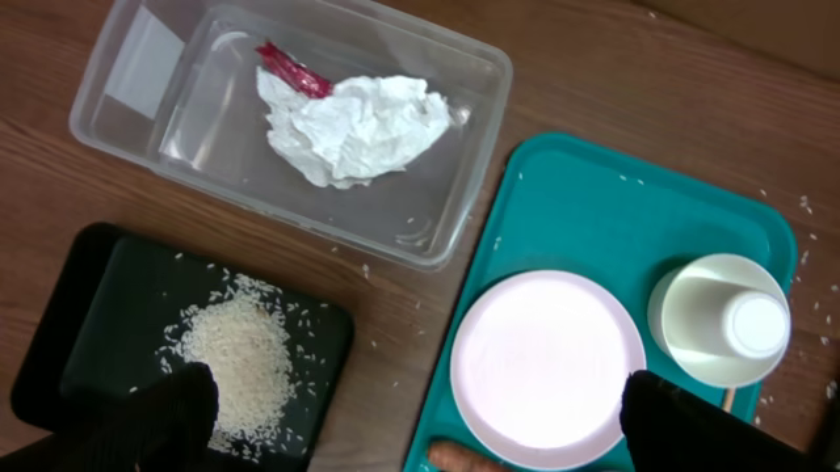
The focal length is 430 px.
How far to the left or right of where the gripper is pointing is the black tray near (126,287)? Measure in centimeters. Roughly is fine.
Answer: Maybe 29 centimeters to the left.
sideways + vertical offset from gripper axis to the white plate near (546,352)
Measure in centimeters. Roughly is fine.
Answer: It's 12 centimeters to the right and 21 centimeters down in the gripper's frame.
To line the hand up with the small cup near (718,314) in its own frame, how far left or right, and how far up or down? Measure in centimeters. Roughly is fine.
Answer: The in-plane displacement from the gripper axis to the small cup near (718,314) amounts to 24 centimeters to the right and 14 centimeters down.
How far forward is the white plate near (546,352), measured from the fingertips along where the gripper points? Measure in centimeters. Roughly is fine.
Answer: Still 26 centimeters.
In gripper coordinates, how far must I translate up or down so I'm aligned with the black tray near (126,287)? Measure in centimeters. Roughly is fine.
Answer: The TCP, moving up or down in the gripper's own frame to center on the black tray near (126,287), needs to go 16 centimeters down.
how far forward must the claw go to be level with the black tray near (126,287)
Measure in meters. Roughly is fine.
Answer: Approximately 0.28 meters.
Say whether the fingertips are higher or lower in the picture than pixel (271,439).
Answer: In the picture, the fingertips appear higher than pixel (271,439).
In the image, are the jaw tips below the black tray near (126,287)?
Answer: Yes.
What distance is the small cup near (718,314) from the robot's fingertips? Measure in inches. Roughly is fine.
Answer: The small cup near (718,314) is 14 inches away.
